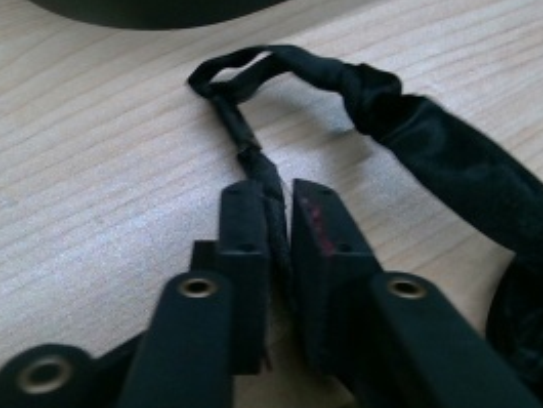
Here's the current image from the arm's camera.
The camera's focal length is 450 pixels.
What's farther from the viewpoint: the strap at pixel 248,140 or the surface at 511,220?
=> the strap at pixel 248,140
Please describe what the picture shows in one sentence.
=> The picture shows a black gripper with its jaws around the thin end of a black, ribbon-like strap on a light wood-grain surface.
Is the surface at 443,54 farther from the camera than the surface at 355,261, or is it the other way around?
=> the surface at 443,54
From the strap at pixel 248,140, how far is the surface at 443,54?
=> 70 millimeters
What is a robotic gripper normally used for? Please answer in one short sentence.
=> It is normally used for grasping and holding objects.
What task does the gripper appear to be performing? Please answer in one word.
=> Grasping
